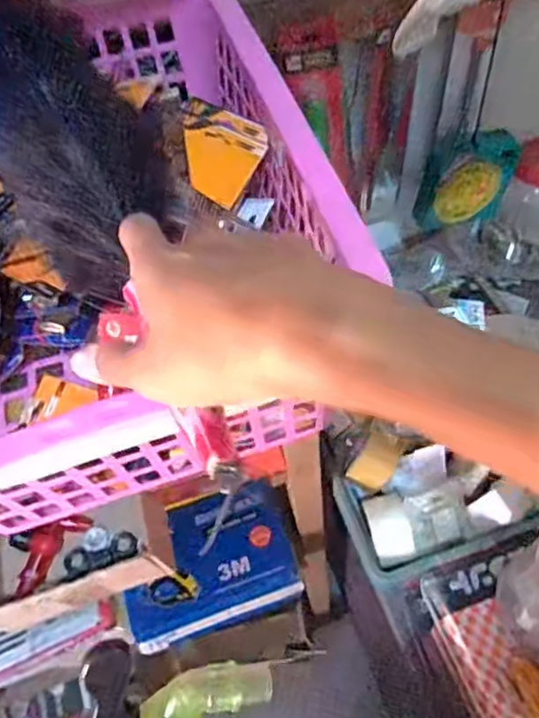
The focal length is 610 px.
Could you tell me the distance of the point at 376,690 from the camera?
1.274 metres

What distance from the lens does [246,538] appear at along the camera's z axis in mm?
850

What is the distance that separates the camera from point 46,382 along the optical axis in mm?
462

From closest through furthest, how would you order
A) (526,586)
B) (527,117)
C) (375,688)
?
(526,586), (527,117), (375,688)

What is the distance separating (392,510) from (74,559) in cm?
36.9

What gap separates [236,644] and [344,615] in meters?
0.249

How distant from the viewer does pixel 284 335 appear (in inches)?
8.18

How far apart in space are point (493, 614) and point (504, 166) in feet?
1.907

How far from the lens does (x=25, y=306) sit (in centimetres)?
46.9

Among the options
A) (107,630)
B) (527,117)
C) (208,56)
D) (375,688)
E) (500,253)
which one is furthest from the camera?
(375,688)

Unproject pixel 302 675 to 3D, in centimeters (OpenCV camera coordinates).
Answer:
(7.2, 68.6, 129.2)

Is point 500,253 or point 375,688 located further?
point 375,688

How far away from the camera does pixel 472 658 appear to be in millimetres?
647

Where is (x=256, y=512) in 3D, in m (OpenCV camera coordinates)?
(-0.018, 0.218, 0.857)

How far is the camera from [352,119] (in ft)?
2.578

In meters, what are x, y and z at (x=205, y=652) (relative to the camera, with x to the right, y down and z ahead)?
(-0.132, 0.612, 1.253)

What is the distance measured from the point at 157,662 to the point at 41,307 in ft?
3.389

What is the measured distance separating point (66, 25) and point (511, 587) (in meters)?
0.694

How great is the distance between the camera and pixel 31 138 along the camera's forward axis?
0.461 metres

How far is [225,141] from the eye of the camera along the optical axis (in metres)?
0.480

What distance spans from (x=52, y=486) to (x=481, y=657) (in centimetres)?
52.2

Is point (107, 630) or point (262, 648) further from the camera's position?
point (262, 648)

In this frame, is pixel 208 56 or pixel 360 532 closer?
pixel 208 56
